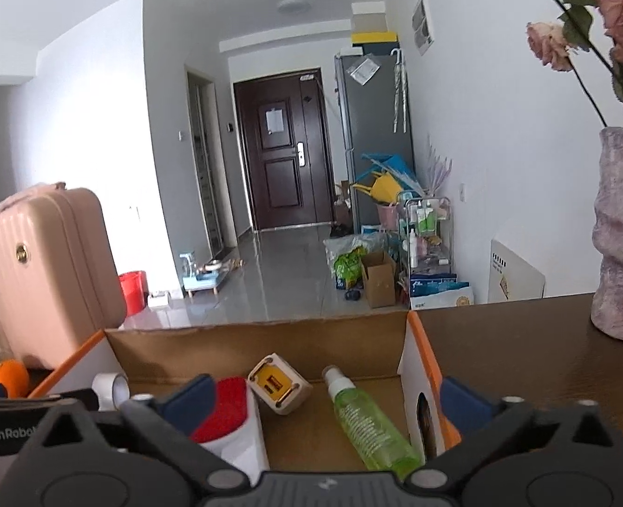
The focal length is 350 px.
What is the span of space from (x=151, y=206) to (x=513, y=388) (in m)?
2.75

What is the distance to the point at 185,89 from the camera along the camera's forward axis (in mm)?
2986

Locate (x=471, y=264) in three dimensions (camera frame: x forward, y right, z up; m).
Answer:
(1.530, 0.760, -0.038)

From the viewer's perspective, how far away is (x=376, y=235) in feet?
8.57

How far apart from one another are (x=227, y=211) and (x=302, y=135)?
146.2 cm

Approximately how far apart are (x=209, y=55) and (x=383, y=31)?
80.63 inches

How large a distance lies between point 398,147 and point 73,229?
2.70m

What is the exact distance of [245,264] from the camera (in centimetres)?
345.9

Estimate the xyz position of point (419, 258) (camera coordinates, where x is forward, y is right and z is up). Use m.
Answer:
(1.839, 0.592, -0.022)

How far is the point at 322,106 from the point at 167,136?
90.71 inches

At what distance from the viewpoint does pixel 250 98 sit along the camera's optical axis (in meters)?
4.34

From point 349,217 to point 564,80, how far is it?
11.168 ft

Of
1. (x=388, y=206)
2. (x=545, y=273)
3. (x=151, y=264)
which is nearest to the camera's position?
(x=545, y=273)

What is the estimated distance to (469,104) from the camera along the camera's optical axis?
51.70 inches

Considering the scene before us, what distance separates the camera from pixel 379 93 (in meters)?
2.59

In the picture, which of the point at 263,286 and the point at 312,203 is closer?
the point at 263,286

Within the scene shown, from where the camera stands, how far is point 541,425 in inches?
2.54

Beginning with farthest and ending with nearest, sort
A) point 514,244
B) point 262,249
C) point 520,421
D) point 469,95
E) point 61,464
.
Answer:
point 262,249, point 469,95, point 514,244, point 520,421, point 61,464

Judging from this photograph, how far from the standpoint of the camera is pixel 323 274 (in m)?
2.91

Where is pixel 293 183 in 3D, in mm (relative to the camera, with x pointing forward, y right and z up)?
(4630, -248, 943)

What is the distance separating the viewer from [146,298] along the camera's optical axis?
2.76 meters

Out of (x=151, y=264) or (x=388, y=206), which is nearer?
(x=388, y=206)

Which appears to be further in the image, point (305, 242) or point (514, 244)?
point (305, 242)
